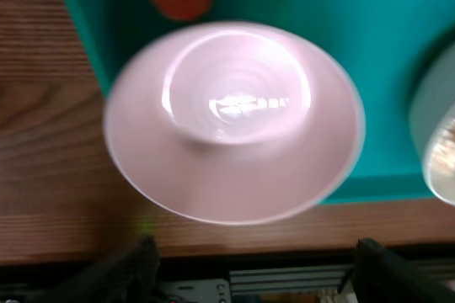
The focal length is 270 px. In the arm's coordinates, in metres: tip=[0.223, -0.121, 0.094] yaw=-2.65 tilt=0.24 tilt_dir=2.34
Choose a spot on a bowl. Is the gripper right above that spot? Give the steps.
Bowl: pixel (234, 114)
Where the gripper would land: (245, 106)
Offset right in the image ~ -0.007 m
Offset up in the image ~ -0.007 m
Image right, in the arm's axes = (cos(yaw), sin(yaw)) = (cos(-2.65), sin(-2.65)) = (-0.882, -0.472)
Image up, in the arm's axes = (-sin(yaw), cos(yaw)) = (0.472, -0.882)
Move = offset right * image right + offset up * image up = -0.007 * (-0.882, -0.472) + (-0.007) * (0.472, -0.882) = (0.003, 0.009) m
Target = tip + move = (0.223, -0.121) + (0.003, 0.009) = (0.226, -0.112) m
Distance to move = sqrt(0.003**2 + 0.009**2) = 0.009 m
Lined up (within 0.02 m)? 0.009 < 0.02, so yes
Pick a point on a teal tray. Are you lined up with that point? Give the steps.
Teal tray: pixel (384, 36)
Where the gripper would land: (245, 106)
Offset right in the image ~ 0.076 m
Offset up in the image ~ 0.041 m
Image right, in the arm's axes = (cos(yaw), sin(yaw)) = (cos(-2.65), sin(-2.65)) = (-0.882, -0.472)
Image up, in the arm's axes = (-sin(yaw), cos(yaw)) = (0.472, -0.882)
Move = offset right * image right + offset up * image up = 0.076 * (-0.882, -0.472) + 0.041 * (0.472, -0.882) = (-0.048, -0.072) m
Target = tip + move = (0.223, -0.121) + (-0.048, -0.072) = (0.175, -0.193) m
Distance to move = sqrt((-0.048)**2 + (-0.072)**2) = 0.087 m
Lined up (within 0.02 m)? 0.087 >= 0.02, so no
